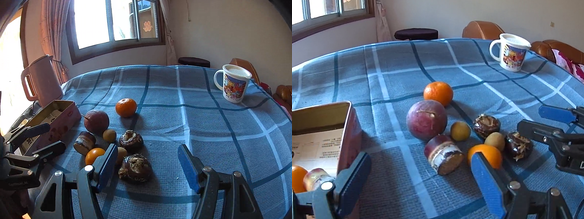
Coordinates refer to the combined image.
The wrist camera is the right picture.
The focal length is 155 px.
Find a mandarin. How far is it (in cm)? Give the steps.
Pixel: (438, 93)
Edge pixels: (425, 87), (452, 97)
Span in the image = sqrt((452 - 425)^2 + (97 - 87)^2) = 29 px
True span: about 4.7 cm
Distance from the camera = focal length * true span / span in the image = 155 * 4.7 / 29 = 25.1 cm
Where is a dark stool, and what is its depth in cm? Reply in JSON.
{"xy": [415, 34], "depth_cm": 181.4}
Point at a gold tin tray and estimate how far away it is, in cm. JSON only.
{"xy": [348, 114], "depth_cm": 16.5}
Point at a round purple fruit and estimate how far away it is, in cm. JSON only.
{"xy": [426, 119], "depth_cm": 17.0}
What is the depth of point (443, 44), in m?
0.413
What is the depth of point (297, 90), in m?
0.289
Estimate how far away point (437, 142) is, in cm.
15.5
